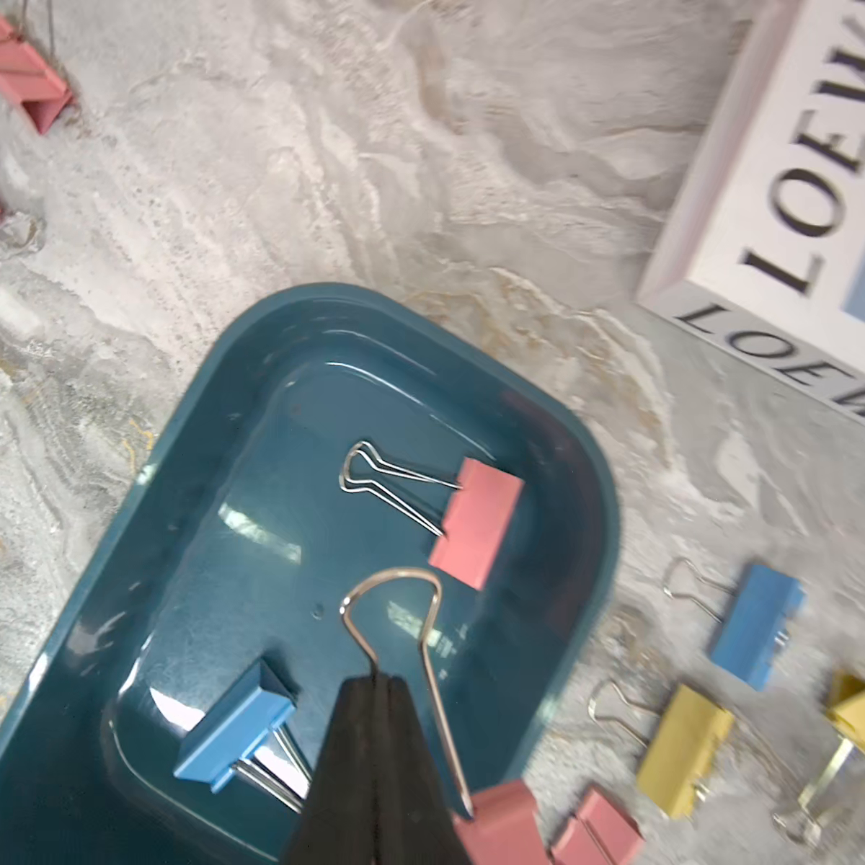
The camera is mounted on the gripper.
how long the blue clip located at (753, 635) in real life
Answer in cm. Somewhere around 5.1 centimeters.
